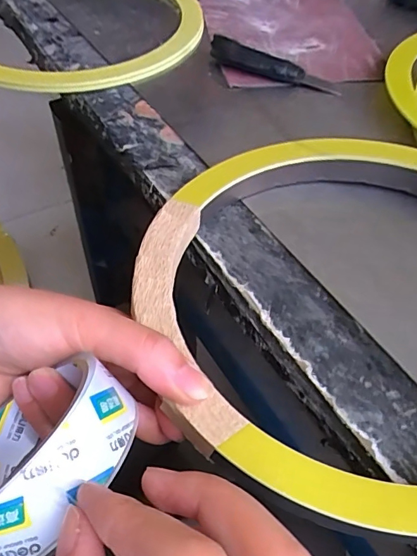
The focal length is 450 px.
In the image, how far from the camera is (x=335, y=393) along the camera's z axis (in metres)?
0.205

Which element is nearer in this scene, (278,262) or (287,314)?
(287,314)

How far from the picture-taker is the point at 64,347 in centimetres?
17.7

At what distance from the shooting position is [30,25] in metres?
0.426

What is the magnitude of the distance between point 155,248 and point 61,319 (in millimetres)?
70

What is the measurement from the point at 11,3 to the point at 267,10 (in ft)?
0.754

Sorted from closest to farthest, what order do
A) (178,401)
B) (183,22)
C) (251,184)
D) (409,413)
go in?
(178,401) → (409,413) → (251,184) → (183,22)

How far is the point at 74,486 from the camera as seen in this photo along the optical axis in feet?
0.405

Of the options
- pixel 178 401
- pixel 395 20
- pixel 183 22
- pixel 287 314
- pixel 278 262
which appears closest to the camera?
pixel 178 401

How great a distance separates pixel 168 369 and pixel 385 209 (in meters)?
0.189

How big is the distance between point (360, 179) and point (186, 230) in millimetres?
123

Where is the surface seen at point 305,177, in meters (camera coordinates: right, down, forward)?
(0.058, -0.057, 0.302)

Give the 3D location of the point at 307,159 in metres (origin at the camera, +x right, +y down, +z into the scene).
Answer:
(0.057, -0.065, 0.294)

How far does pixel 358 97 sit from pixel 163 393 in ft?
0.976

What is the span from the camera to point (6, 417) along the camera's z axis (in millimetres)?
187

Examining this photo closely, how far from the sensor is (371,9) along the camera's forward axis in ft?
1.780

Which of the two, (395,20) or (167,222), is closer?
(167,222)

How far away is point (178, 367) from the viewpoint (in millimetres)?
176

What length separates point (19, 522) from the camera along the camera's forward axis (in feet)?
0.380

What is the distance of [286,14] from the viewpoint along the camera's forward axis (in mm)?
460

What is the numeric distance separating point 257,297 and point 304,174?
9.9cm

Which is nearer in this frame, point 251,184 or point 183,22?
point 251,184

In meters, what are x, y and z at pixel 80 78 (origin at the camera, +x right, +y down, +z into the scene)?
(-0.098, -0.142, 0.365)
